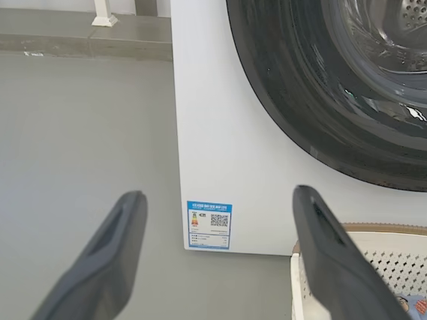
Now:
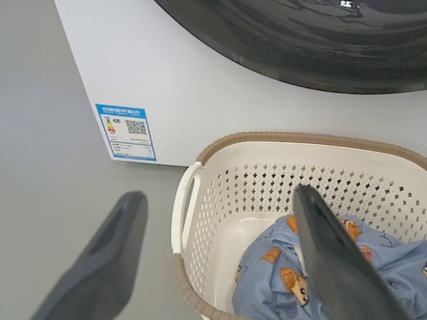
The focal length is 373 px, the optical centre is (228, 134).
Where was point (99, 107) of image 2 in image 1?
[189, 203]
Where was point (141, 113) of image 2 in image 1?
[227, 208]
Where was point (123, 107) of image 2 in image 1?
[212, 203]
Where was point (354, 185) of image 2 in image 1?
[418, 267]
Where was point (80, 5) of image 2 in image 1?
[200, 122]
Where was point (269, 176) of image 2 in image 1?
hidden
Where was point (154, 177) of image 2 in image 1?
[225, 267]
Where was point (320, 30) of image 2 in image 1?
[406, 142]
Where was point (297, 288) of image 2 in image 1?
out of view
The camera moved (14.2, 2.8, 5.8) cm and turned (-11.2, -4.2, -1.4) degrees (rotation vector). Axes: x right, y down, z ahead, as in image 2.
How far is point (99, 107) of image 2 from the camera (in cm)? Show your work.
In image 1: (189, 203)
Lens distortion: small
Corrected for the turn = (189, 203) rotated by (11.2, 4.2, 1.4) degrees = (216, 129)
Disparity in x = 216 − 99 = 117 px
Pixels from centre = 216 − 228 = -12 px
Depth = (focal length × move right − pixels from centre × move ahead) / disparity = (373 × 14.2 − (-12) × 5.8) / 117 = (5296.6 − (-69.6)) / 117 = 5366.2 / 117 = 45.9 cm
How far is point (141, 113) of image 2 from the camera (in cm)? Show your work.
In image 1: (227, 208)
Lens distortion: small
Corrected for the turn = (227, 208) rotated by (11.2, 4.2, 1.4) degrees = (253, 134)
Disparity in x = 253 − 141 = 112 px
Pixels from centre = 253 − 228 = 25 px
Depth = (focal length × move right − pixels from centre × move ahead) / disparity = (373 × 14.2 − 25 × 5.8) / 112 = (5296.6 − 145) / 112 = 5151.6 / 112 = 46.0 cm
